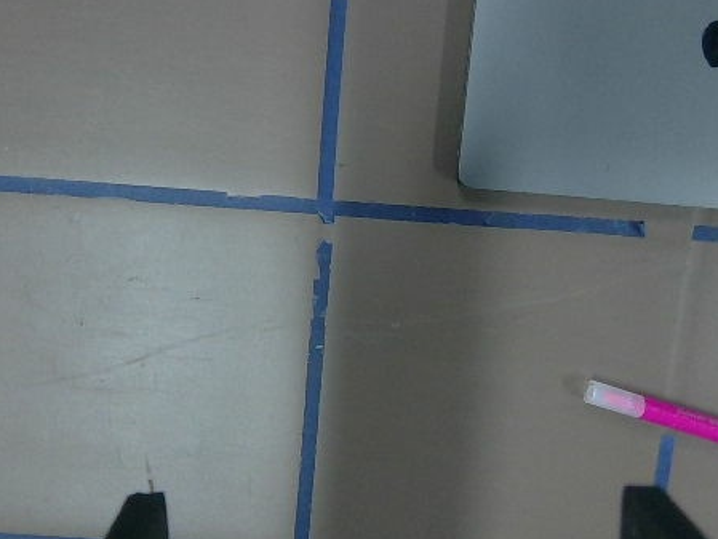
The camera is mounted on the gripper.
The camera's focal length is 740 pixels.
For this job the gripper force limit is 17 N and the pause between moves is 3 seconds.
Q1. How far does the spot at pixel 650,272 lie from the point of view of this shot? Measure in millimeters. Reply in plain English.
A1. Around 491 mm.

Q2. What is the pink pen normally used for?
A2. Writing or marking

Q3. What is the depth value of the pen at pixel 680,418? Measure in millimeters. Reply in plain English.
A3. The pen at pixel 680,418 sits about 500 mm away.

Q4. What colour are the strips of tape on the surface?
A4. Blue

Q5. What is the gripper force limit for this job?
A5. The gripper force limit is 17 N.

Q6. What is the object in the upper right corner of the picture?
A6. A flat, silver-grey object like a closed laptop

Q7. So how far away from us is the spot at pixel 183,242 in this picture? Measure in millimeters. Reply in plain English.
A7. It's 470 mm away.

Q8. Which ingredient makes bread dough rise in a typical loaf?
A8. Yeast

